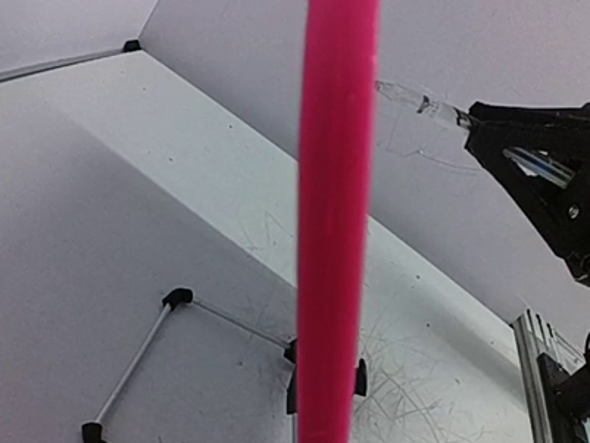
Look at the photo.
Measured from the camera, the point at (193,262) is 0.42 metres away.
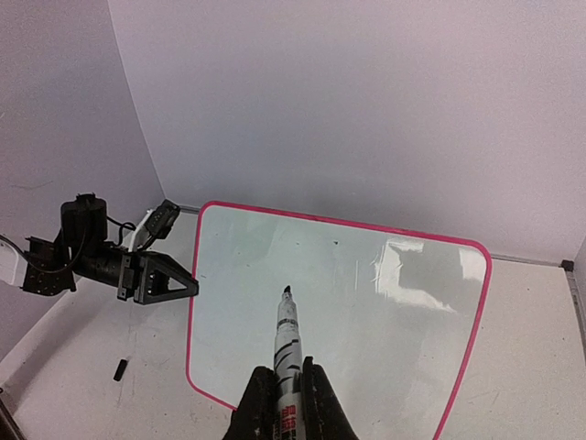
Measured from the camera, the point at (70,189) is 0.67 metres away.
